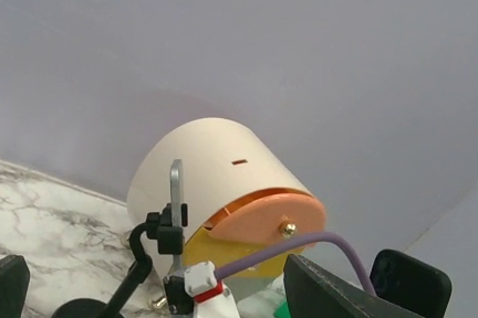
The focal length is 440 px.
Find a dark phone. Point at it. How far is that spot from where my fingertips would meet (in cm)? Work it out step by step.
Where the fingertips would meet: at (155, 265), depth ≈ 14.9 cm
Dark phone: at (413, 285), depth ≈ 36.5 cm
Forward = object depth − fingertip depth = 36.5 − 14.9 = 21.6 cm
Right of the fingertips ≈ 20.8 cm
Down from the fingertips ≈ 4.4 cm
Total distance = √(forward² + right² + down²) = √(21.6² + 20.8² + 4.4²) = 30.3 cm
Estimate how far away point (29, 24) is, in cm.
60.0
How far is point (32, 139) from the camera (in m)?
0.71
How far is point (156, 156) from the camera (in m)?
0.62
